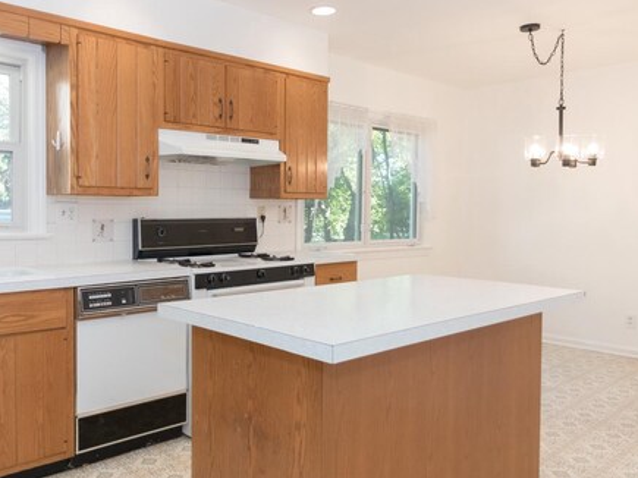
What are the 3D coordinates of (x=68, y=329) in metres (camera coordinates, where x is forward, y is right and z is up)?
(2.76, -1.21, -0.44)

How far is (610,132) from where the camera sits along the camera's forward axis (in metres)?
5.46

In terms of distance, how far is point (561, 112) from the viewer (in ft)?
14.9

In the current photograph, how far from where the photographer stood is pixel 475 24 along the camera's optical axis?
14.0 feet

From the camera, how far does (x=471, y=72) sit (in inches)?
225

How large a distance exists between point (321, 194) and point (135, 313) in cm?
196

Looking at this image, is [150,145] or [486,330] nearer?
[486,330]

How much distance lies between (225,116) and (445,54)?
2.25 m

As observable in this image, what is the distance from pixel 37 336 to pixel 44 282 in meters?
0.26

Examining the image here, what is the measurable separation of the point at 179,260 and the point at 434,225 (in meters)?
3.30

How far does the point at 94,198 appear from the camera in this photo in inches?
135

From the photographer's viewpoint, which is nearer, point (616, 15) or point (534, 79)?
point (616, 15)

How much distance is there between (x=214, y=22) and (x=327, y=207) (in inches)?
77.1

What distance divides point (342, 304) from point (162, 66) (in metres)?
2.09

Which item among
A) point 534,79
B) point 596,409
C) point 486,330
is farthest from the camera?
point 534,79

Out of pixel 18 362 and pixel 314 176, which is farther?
pixel 314 176

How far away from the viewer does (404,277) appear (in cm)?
293

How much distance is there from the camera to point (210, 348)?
2.06 metres

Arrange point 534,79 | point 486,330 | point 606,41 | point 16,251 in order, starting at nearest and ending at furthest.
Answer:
point 486,330, point 16,251, point 606,41, point 534,79

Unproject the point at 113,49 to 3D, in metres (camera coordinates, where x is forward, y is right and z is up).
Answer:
(3.22, -1.15, 1.06)

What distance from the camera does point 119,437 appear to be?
299 cm

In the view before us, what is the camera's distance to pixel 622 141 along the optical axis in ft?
17.7

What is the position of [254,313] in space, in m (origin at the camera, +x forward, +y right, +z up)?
(1.90, -0.21, -0.24)
